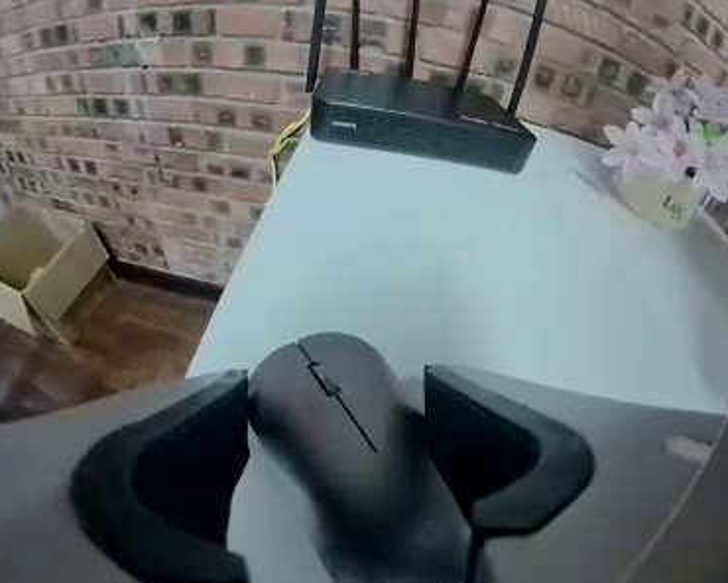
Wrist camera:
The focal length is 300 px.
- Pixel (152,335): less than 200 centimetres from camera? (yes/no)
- yes
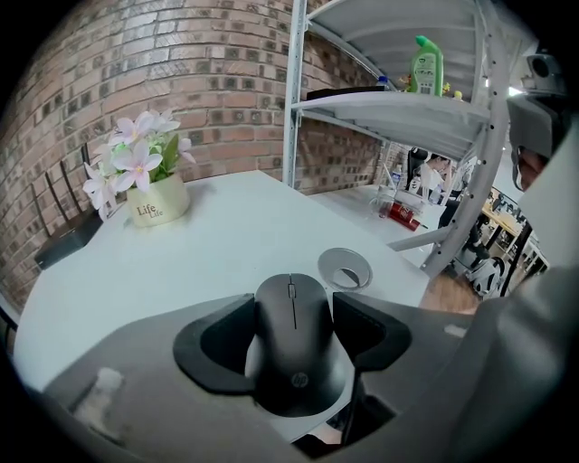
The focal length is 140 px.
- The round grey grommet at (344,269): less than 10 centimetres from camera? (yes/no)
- no
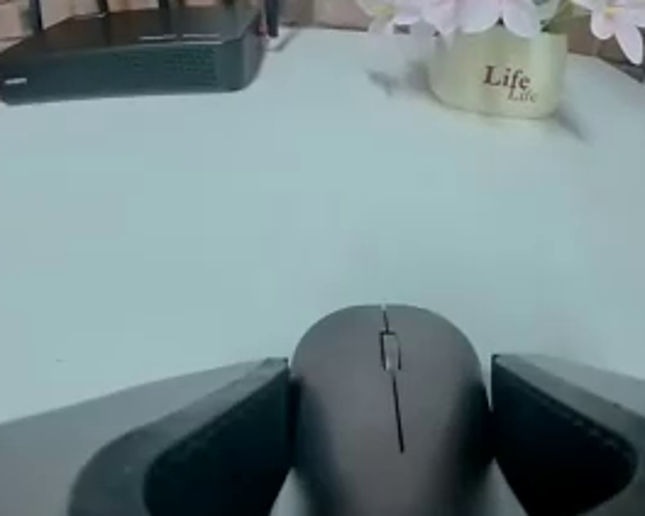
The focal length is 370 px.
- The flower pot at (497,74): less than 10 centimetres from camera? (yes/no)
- no
